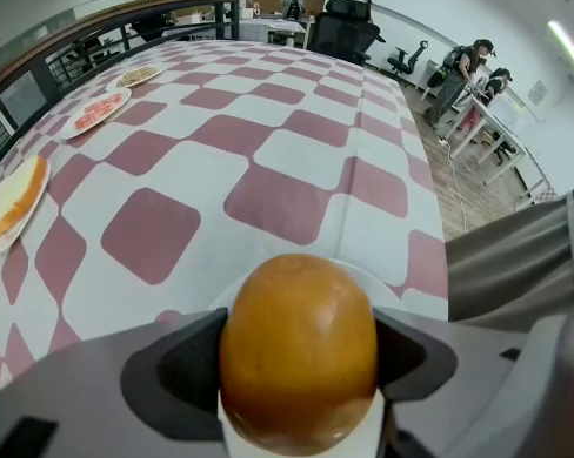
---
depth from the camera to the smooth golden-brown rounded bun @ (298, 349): 6.5 centimeters
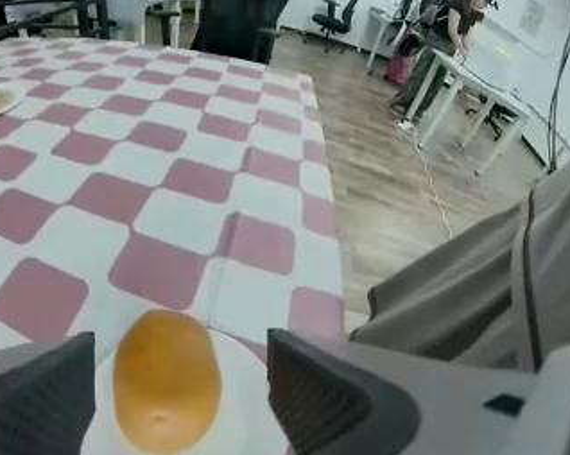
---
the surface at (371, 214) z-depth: 163.3 centimeters
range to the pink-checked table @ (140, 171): 30.1 centimeters
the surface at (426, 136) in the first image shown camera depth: 177.1 centimeters
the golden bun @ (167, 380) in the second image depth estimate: 13.9 centimeters
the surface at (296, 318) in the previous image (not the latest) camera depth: 7.1 centimeters
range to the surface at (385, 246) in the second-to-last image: 14.9 centimeters
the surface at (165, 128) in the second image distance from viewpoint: 36.9 centimeters
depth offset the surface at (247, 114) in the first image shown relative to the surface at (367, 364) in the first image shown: 14.2 centimeters
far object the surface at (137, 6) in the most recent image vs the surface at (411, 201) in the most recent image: The surface at (411, 201) in the most recent image
